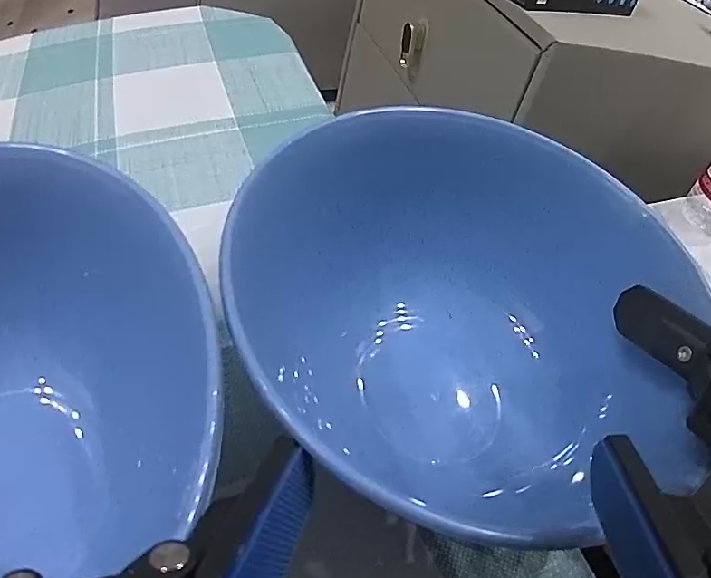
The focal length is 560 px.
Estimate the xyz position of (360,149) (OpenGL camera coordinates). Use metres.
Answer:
(0.001, 0.052, -0.204)

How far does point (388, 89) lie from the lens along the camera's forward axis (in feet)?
2.32

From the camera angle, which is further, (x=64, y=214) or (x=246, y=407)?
(x=246, y=407)

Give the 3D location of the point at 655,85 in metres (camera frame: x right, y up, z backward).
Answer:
(0.288, 0.206, -0.465)

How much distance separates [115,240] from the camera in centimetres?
15.8

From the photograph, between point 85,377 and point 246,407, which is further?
point 246,407

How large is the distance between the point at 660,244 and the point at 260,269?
5.87 inches

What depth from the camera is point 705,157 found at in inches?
23.18

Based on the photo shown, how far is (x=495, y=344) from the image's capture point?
0.22 m

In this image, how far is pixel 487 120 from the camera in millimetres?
214

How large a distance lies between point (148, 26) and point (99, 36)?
42 mm

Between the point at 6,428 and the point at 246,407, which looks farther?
the point at 246,407

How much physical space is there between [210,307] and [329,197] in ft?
0.27

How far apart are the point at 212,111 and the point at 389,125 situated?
0.578 ft

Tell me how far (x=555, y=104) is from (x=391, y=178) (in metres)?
0.31

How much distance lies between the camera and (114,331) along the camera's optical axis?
166 millimetres

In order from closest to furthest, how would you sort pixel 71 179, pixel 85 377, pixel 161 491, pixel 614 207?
pixel 161 491, pixel 71 179, pixel 85 377, pixel 614 207

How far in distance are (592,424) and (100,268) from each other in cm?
17.7

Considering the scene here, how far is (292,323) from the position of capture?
182 millimetres

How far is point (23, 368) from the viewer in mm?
183

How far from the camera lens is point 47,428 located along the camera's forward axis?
17.8 centimetres

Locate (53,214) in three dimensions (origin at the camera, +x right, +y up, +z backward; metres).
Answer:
(-0.101, 0.024, -0.164)

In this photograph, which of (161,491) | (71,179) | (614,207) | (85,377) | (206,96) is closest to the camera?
(161,491)
